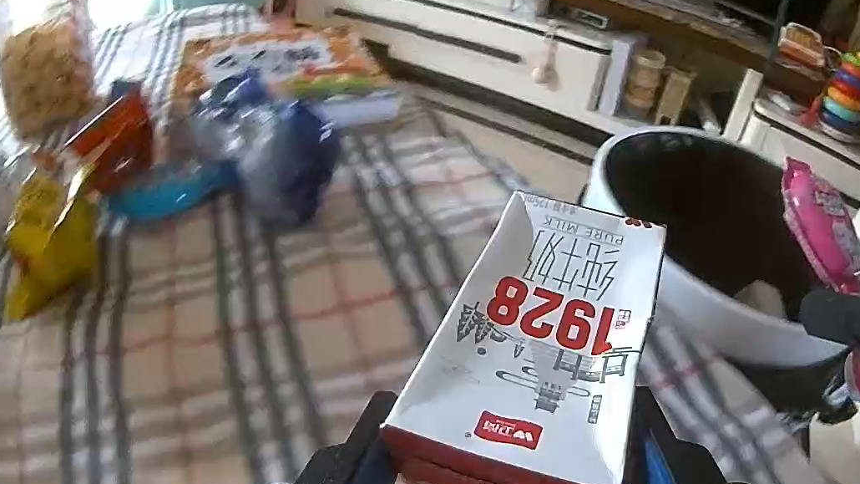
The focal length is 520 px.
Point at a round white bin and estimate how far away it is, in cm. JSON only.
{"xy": [708, 305], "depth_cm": 22.6}
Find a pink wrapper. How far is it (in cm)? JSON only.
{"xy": [825, 230], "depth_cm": 17.2}
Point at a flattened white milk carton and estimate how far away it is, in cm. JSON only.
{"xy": [533, 355], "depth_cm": 11.1}
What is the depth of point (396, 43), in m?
1.53
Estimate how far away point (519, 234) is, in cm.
13.7
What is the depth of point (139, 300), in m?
0.19
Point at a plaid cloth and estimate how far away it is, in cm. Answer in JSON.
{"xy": [199, 389], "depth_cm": 16.8}
